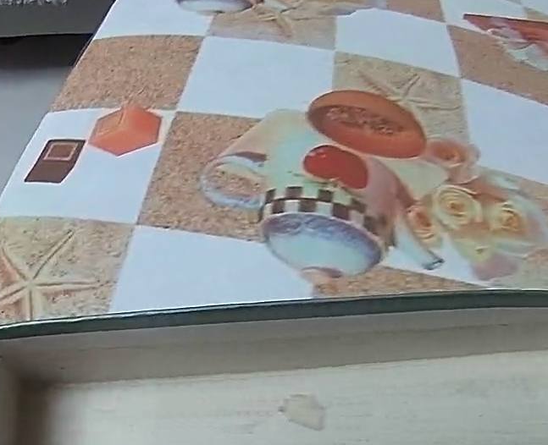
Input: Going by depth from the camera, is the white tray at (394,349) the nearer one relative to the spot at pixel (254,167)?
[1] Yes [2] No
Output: [1]
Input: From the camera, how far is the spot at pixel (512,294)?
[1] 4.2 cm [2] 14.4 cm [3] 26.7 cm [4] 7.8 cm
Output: [2]
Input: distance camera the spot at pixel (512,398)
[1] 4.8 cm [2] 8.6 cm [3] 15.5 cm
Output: [3]
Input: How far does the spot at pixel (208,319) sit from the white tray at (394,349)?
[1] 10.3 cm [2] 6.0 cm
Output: [2]
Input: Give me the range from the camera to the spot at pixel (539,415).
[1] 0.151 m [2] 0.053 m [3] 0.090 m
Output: [1]
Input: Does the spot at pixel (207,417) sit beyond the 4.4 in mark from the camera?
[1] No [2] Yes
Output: [2]
